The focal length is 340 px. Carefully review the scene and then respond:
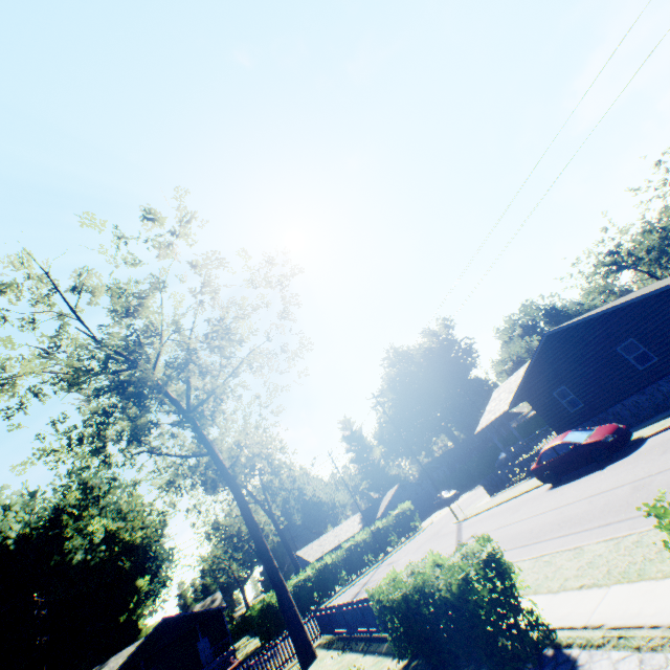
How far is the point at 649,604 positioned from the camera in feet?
17.0

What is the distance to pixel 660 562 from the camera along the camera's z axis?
19.5 ft

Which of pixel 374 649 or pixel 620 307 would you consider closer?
pixel 374 649

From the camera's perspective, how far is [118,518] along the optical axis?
56.0 meters

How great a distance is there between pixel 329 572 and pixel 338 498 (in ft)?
145

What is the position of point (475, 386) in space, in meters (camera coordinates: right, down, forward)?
(29.08, 10.70, 69.19)

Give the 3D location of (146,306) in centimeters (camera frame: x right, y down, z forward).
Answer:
(-939, -143, 1664)

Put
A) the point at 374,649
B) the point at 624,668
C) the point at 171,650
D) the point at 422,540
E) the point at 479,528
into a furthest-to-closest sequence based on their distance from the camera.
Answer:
the point at 171,650
the point at 422,540
the point at 479,528
the point at 374,649
the point at 624,668

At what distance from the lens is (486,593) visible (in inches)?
234

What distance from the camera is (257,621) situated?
2997 cm

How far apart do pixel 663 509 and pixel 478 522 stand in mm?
20014

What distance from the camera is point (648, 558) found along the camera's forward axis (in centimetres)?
625

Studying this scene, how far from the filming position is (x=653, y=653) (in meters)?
4.47

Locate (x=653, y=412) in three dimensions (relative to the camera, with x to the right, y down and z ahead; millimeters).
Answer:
(15760, 3856, 16562)

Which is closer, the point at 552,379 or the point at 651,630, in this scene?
the point at 651,630

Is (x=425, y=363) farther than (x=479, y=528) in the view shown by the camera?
Yes

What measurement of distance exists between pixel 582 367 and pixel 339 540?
4165 centimetres

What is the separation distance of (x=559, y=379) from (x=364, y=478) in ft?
182

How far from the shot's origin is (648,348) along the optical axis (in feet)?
60.0

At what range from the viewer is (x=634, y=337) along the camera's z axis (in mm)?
18656

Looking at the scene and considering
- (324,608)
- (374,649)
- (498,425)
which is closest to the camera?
(374,649)

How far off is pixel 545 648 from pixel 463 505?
31.1 meters

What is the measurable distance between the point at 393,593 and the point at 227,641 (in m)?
41.9
